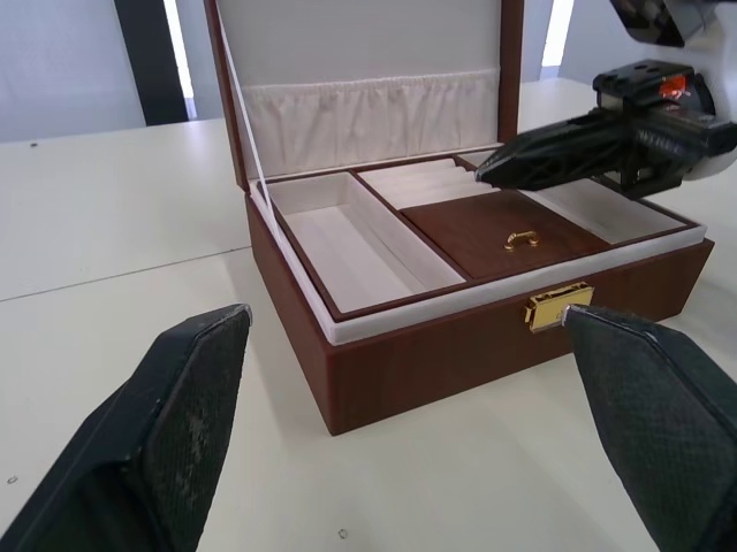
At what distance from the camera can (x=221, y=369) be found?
0.270ft

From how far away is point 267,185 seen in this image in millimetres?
294

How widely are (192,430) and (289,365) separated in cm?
16.8

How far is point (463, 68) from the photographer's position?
14.00 inches

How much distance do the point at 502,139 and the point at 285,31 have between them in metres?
0.20

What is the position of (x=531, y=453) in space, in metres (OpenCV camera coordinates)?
(0.068, 0.075, 0.190)

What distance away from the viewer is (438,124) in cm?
36.0

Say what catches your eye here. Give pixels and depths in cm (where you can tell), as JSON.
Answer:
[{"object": "gold handle", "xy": [521, 240], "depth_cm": 22.3}, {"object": "gold clasp", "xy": [559, 308]}, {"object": "tray", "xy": [489, 225], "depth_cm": 24.0}]

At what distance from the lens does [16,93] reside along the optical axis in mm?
694

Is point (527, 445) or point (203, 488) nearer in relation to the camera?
point (203, 488)

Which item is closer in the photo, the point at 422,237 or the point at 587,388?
the point at 587,388

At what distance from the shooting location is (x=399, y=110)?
345 millimetres

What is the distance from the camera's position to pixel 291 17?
0.984 ft

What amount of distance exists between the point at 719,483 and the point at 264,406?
0.601 feet

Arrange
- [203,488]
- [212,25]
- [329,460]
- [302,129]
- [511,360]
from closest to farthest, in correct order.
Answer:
1. [203,488]
2. [329,460]
3. [511,360]
4. [212,25]
5. [302,129]

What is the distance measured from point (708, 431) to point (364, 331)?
129mm

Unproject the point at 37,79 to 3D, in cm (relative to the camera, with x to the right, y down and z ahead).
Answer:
(-51.6, -30.5, 69.7)

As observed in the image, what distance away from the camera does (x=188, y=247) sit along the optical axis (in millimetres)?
338
